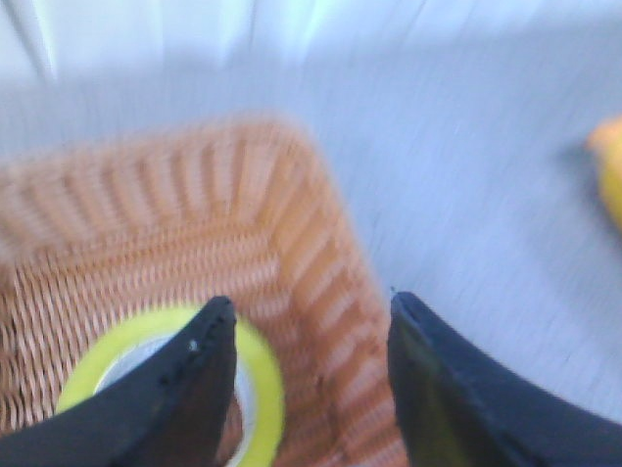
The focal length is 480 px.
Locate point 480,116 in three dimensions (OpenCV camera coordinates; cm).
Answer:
(17.5, -12.1, 49.7)

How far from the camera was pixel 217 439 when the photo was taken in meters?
0.097

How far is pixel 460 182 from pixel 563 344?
159mm

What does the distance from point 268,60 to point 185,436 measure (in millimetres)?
436

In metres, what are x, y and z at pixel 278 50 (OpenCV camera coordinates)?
(-0.031, -0.174, 0.453)

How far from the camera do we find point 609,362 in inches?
14.74

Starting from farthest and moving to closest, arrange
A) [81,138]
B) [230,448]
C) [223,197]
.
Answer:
1. [81,138]
2. [223,197]
3. [230,448]

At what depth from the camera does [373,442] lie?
0.276 meters

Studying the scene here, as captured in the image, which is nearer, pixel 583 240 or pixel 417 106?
pixel 583 240

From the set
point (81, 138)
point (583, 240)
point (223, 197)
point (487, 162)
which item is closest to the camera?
point (223, 197)

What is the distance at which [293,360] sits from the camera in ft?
1.054

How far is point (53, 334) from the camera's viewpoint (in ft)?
1.003

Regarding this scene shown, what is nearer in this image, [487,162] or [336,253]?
[336,253]

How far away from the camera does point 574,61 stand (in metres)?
0.571

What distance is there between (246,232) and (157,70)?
173mm

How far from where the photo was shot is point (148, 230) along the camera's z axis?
0.339 meters

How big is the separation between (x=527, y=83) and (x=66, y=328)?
1.669 feet

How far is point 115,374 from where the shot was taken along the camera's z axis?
258 millimetres

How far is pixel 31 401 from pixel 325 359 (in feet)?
0.566

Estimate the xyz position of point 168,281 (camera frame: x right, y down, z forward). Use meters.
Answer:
(-0.098, 0.033, 0.335)

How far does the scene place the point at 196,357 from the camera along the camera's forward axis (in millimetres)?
83

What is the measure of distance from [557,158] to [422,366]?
466 millimetres

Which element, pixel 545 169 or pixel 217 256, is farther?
pixel 545 169
